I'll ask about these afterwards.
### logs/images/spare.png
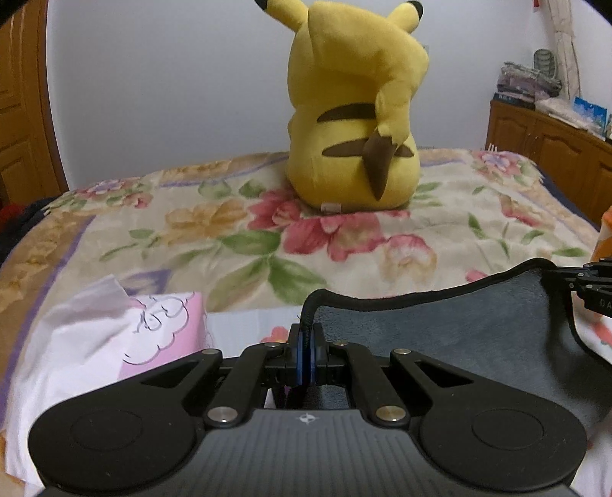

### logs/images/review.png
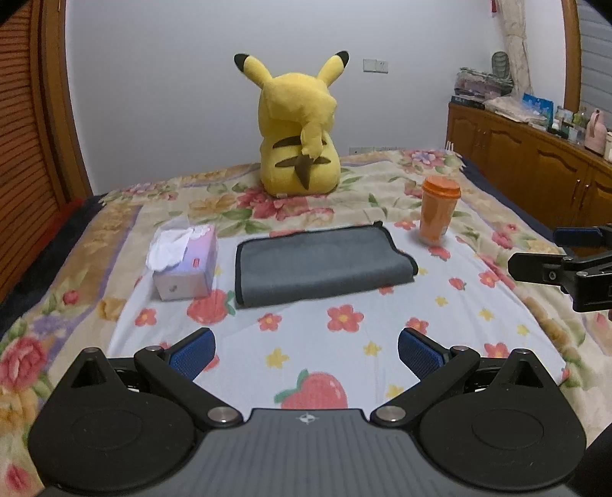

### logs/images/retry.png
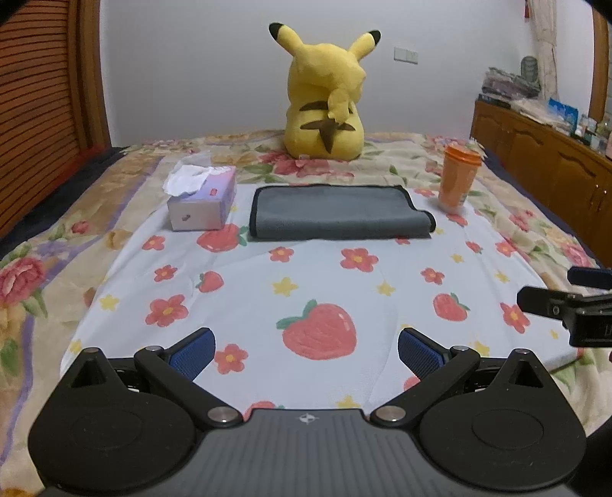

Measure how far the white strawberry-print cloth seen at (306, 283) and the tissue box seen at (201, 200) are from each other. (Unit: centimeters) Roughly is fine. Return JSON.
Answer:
{"value_cm": 21}
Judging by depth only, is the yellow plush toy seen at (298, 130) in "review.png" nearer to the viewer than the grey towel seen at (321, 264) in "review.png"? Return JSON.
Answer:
{"value": false}
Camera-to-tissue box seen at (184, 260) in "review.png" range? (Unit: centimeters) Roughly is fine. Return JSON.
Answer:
{"value_cm": 43}
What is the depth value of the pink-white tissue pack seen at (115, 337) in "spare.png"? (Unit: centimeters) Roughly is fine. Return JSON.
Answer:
{"value_cm": 14}
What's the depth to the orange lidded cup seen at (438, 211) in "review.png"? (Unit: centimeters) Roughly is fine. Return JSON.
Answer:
{"value_cm": 51}
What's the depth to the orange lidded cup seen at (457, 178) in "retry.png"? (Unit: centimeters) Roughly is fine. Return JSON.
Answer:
{"value_cm": 48}
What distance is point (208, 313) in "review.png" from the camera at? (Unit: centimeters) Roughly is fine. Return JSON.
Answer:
{"value_cm": 42}
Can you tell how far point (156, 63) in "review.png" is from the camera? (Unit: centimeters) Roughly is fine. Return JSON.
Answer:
{"value_cm": 117}
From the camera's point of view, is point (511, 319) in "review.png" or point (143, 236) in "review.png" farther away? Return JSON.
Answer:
{"value": "point (143, 236) in \"review.png\""}
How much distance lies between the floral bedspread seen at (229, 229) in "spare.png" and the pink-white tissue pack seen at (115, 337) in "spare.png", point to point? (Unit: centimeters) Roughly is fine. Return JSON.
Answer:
{"value_cm": 29}
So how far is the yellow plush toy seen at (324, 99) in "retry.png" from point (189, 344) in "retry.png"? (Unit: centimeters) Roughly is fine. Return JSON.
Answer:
{"value_cm": 76}
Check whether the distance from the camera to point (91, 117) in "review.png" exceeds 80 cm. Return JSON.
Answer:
{"value": true}
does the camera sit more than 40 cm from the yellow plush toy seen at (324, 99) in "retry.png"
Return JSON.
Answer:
{"value": true}
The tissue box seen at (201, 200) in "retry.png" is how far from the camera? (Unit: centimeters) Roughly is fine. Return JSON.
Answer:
{"value_cm": 41}
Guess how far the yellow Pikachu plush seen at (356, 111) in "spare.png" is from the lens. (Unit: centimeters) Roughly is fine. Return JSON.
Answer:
{"value_cm": 38}
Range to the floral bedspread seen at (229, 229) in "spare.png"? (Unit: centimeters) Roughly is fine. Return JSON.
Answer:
{"value_cm": 42}
